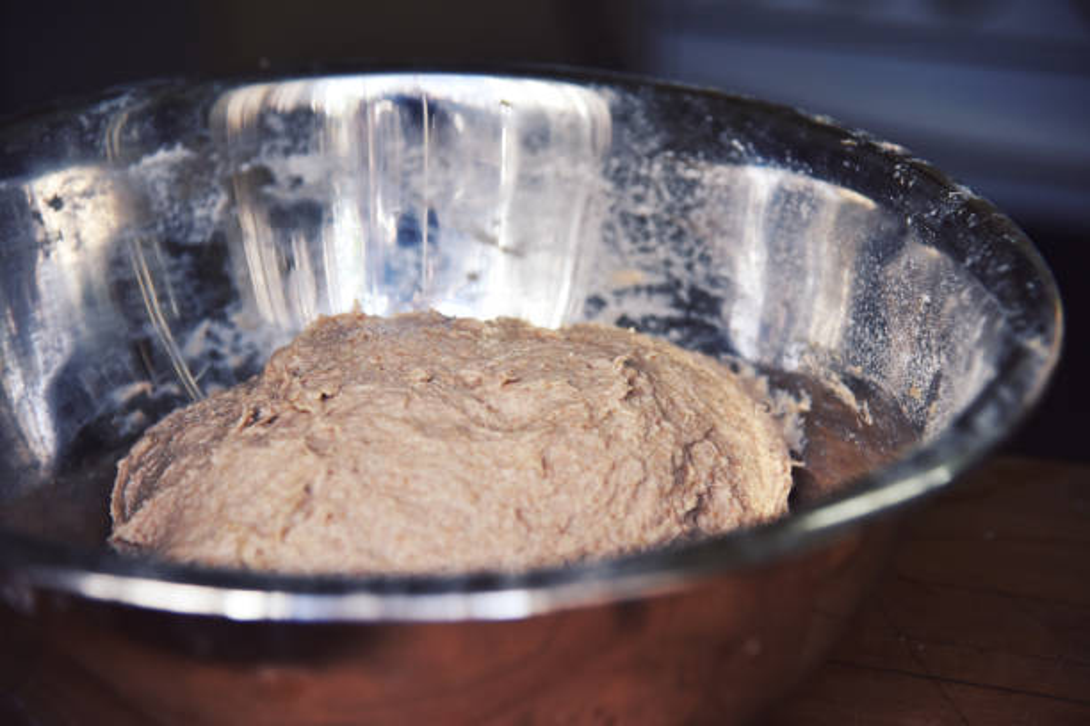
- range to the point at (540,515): 39.9 centimeters
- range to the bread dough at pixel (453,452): 40.7 centimeters
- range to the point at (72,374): 46.5 centimeters
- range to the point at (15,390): 44.9 centimeters
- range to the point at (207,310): 49.8 centimeters
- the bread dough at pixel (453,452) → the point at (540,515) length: 2.9 centimeters
